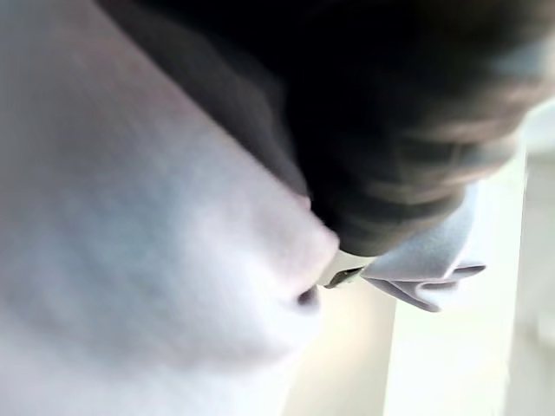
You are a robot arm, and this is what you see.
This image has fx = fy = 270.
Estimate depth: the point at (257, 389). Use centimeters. 6.4 centimeters.
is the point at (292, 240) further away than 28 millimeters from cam Yes.
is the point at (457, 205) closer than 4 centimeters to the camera No.
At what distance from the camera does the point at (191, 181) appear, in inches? 2.1 inches.
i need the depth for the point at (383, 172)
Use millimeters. 61 millimeters.
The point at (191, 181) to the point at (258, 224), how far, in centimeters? 1.6 centimeters.
